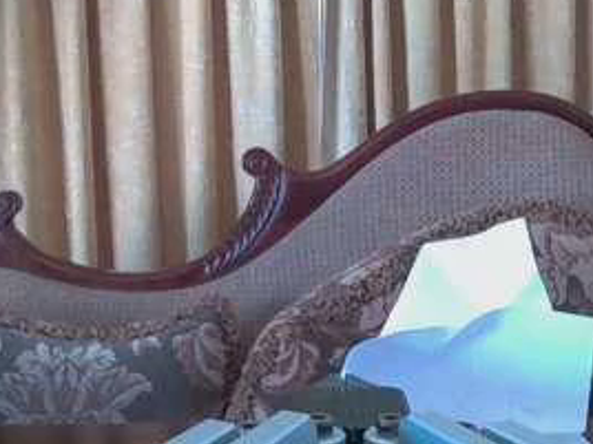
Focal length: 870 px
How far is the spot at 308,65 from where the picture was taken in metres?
2.36m

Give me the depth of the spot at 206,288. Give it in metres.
1.88m

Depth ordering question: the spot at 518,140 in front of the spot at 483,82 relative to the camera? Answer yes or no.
yes

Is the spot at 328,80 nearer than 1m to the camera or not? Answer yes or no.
no

